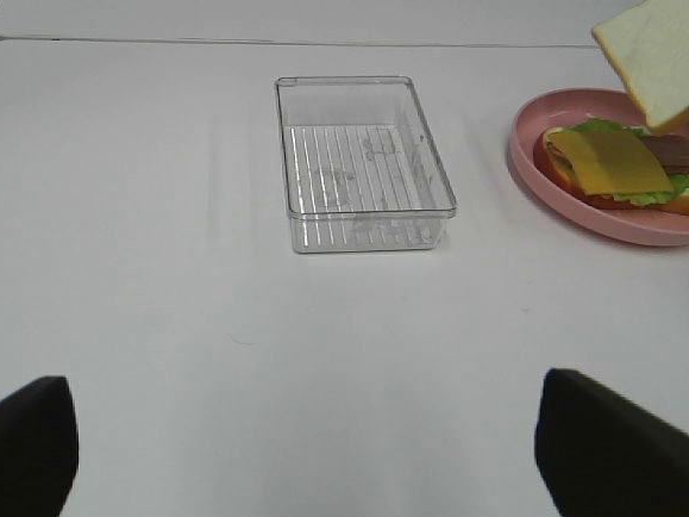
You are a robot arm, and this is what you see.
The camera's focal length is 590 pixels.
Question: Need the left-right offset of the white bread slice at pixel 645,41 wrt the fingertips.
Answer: Looks like 257mm right.

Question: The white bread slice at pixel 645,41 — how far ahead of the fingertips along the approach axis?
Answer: I'd say 362mm.

